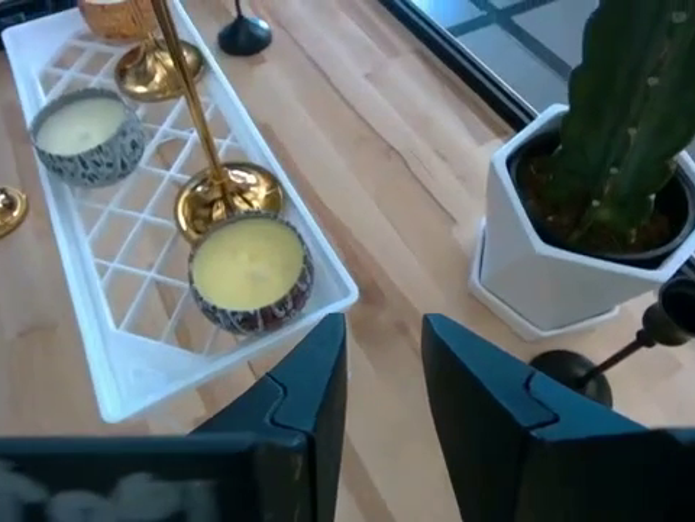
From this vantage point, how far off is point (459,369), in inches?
3.2
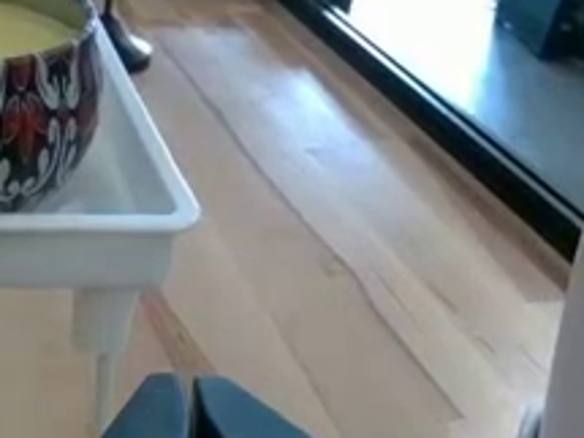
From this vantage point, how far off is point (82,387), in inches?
13.3
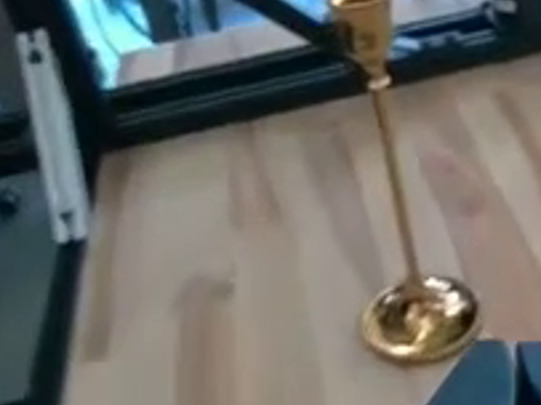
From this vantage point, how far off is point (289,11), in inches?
26.5
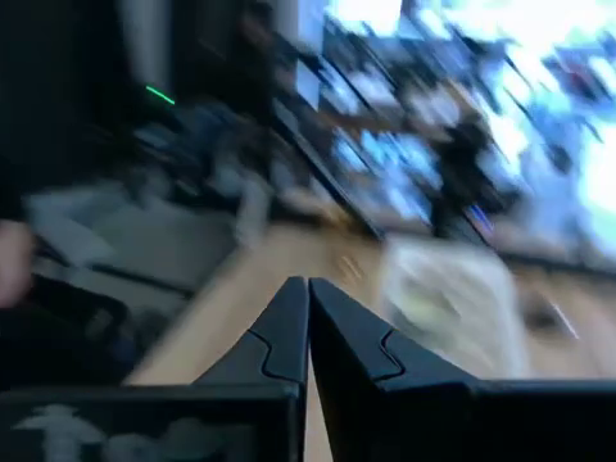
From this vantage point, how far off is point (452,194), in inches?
27.1
